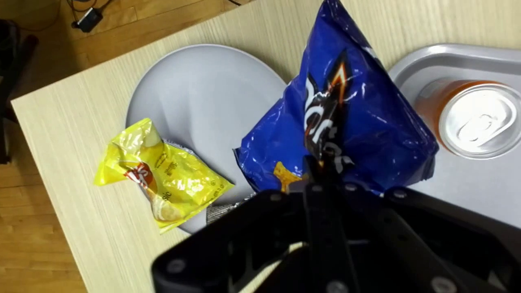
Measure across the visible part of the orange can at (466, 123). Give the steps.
Actual size: about 5.5 cm
Edges: (465, 157), (469, 79)
Apparent size = sqrt((469 - 465)^2 + (157 - 79)^2) = 78 px
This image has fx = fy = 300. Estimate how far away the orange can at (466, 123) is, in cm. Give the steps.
Depth = focal length * actual size / apparent size = 300 * 5.5 / 78 = 21.2 cm
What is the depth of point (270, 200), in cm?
11.8
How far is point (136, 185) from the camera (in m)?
0.458
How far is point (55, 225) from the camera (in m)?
1.783
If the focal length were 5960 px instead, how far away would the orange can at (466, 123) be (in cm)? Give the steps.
Depth = focal length * actual size / apparent size = 5960 * 5.5 / 78 = 420.3 cm
